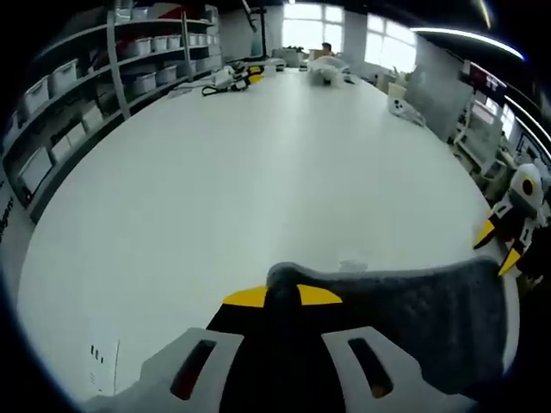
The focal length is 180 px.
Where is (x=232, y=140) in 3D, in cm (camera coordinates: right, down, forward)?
(-7.8, -11.1, 29.1)

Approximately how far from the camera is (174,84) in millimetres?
2410

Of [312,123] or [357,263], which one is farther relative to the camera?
[312,123]

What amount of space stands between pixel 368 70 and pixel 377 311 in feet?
19.425

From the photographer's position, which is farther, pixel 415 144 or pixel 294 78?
pixel 294 78

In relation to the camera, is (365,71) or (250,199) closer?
(250,199)

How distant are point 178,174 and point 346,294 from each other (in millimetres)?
256

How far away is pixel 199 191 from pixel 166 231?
2.54 inches

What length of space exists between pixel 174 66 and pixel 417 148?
3.245 meters

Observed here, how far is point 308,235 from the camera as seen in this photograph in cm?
16.8

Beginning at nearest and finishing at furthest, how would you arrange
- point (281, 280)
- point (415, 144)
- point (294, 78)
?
point (281, 280)
point (415, 144)
point (294, 78)

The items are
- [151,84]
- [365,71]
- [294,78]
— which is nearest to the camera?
[294,78]

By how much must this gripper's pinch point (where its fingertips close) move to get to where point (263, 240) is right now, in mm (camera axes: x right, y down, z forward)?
(-11, -19, 41)

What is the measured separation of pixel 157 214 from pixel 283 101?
1.408 feet

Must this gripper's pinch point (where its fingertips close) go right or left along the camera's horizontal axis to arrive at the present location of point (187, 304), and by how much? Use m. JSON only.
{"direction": "left", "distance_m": 0.073}

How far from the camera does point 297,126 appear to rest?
32.5 cm

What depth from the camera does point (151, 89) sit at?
1.624m

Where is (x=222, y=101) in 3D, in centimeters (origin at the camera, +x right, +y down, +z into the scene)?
(-17.3, -32.5, 48.1)

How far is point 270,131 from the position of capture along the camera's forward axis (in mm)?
312

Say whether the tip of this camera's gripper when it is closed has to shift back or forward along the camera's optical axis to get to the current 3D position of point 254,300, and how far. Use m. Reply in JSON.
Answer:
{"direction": "back", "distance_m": 0.036}

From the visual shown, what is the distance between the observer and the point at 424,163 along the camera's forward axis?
0.257 meters

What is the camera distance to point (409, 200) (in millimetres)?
196

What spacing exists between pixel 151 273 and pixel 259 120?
0.336 metres

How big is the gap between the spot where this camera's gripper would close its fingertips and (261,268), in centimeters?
2.5

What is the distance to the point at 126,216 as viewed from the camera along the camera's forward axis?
0.184 m

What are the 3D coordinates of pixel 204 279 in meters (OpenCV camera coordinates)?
(-0.063, 0.063, 0.138)

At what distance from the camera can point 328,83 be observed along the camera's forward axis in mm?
628
